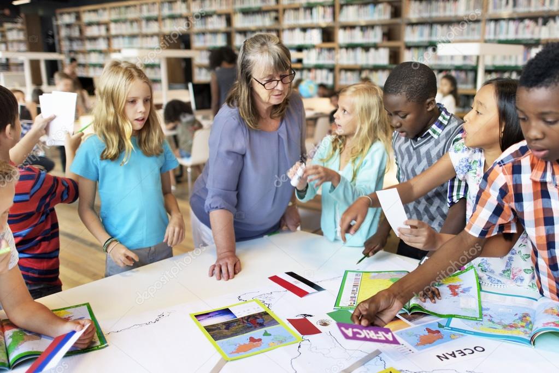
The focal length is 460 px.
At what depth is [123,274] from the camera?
146cm

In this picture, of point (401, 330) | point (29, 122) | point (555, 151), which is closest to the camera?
point (555, 151)

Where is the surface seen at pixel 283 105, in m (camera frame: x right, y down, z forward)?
(0.02, -0.29, 1.67)

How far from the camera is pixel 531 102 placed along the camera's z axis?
0.90 metres

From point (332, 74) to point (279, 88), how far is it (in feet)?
21.4

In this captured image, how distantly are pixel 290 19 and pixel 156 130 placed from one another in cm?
686

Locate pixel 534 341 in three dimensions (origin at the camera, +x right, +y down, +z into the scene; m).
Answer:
(0.58, 0.35, 1.07)

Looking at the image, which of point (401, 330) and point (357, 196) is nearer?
point (401, 330)

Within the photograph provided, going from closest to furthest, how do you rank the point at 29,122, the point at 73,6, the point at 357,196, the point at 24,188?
the point at 24,188, the point at 357,196, the point at 29,122, the point at 73,6

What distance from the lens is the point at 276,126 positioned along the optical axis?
1.66 metres

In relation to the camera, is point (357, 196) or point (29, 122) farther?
point (29, 122)

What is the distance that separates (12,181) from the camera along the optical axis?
0.95m

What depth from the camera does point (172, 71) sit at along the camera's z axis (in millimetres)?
10117

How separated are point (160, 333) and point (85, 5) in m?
12.3

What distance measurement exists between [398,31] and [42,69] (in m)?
5.31

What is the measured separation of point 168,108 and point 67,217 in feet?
4.80

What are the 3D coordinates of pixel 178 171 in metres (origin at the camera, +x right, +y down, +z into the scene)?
(-1.26, -0.19, 5.81)

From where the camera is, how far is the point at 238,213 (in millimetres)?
1696

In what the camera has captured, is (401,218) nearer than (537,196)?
No

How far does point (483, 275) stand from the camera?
137 cm

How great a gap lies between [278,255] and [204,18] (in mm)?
8568

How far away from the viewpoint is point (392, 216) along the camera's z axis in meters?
1.23

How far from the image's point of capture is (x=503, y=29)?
19.6 ft
